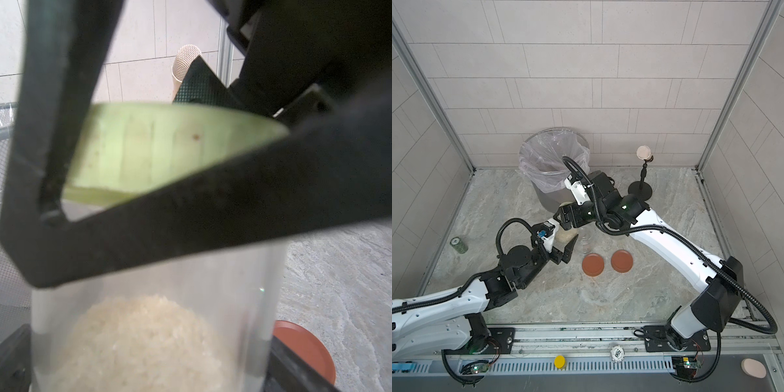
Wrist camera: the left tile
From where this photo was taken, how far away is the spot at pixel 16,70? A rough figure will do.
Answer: Estimated at 38 cm.
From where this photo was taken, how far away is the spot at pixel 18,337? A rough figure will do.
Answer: Estimated at 7 cm.
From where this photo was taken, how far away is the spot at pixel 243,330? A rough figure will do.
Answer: Estimated at 8 cm.
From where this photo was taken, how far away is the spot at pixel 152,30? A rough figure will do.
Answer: Estimated at 57 cm.
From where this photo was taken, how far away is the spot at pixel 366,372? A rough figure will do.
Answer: Estimated at 31 cm.
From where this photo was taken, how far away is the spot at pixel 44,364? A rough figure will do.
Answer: Estimated at 6 cm.
